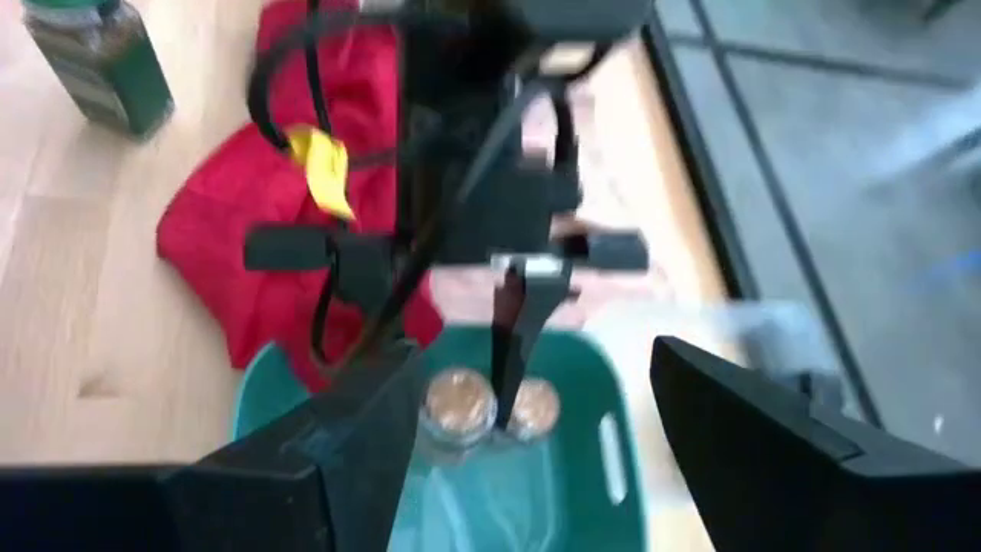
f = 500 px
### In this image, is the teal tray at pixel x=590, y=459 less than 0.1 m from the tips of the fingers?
No

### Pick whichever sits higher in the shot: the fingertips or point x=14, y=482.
The fingertips

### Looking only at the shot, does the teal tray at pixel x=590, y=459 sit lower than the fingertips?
Yes

